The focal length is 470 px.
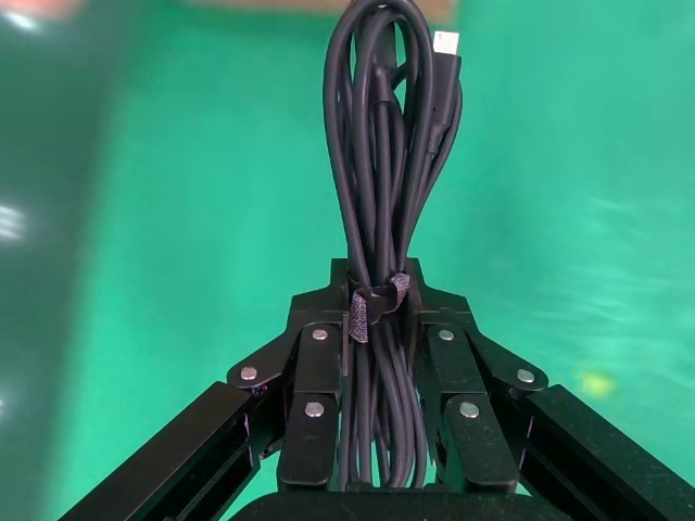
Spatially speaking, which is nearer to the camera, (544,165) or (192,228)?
(544,165)

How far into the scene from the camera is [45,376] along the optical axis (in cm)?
36.5

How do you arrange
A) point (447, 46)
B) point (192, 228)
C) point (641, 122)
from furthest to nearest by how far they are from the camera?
point (192, 228)
point (641, 122)
point (447, 46)

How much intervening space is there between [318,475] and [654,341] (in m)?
0.220

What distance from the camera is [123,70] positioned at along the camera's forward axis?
0.311 m

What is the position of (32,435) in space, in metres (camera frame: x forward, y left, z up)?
(0.377, 0.254, -0.142)

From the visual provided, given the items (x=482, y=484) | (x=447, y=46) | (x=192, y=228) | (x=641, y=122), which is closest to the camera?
(x=482, y=484)

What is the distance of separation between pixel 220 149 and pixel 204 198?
3.3cm

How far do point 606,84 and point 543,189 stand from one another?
5.6cm

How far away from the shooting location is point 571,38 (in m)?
0.229

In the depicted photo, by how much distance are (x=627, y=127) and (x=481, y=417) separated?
0.641ft

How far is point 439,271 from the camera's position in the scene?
26.2 centimetres

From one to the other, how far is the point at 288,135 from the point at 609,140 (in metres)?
0.171

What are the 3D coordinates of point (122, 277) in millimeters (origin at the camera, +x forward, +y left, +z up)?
(330, 158, -12)

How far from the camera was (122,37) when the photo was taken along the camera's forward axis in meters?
0.308

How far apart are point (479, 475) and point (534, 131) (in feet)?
0.663

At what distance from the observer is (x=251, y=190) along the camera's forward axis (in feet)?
0.958

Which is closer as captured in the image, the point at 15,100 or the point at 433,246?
the point at 433,246

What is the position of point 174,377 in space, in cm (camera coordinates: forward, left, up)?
(32.6, 12.0, -8.1)

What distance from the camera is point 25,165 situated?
347 millimetres

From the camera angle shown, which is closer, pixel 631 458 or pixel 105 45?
pixel 631 458

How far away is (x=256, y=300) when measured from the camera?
0.981 ft

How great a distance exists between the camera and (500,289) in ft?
0.829
